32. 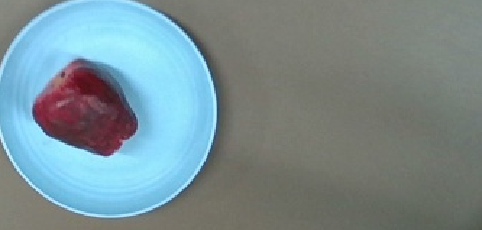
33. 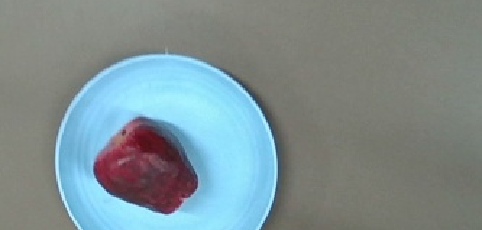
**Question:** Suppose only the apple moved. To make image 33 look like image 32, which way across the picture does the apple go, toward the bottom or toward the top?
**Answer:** toward the top

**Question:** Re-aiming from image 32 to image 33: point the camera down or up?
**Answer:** up

